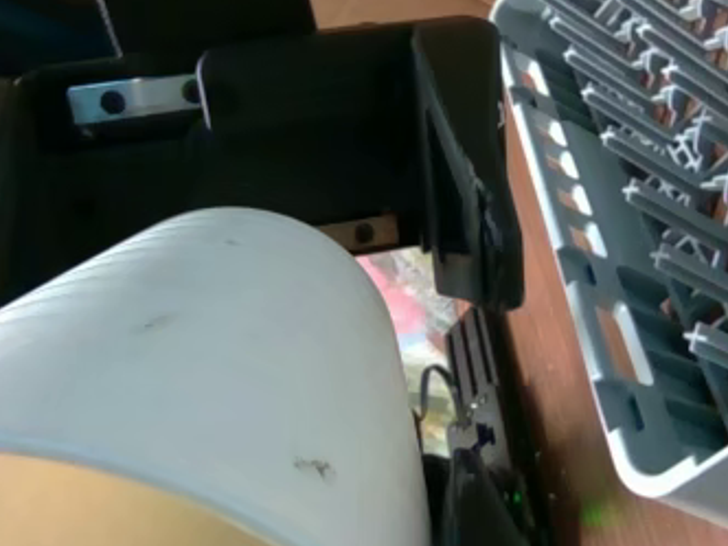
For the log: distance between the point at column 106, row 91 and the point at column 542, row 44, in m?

0.513 m

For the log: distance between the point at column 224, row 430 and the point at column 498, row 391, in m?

0.514 m

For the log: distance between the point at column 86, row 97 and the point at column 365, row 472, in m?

0.142 m

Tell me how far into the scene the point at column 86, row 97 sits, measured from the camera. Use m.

0.177 m

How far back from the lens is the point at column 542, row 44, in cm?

61.3 cm

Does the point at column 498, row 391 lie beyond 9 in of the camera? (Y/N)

Y

